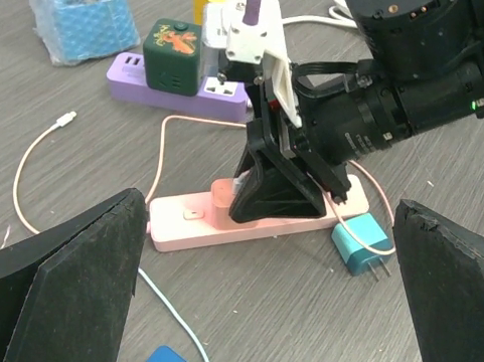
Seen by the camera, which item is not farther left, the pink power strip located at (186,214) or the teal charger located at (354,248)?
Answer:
the teal charger
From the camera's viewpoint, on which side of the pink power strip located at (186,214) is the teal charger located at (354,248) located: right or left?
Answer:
right
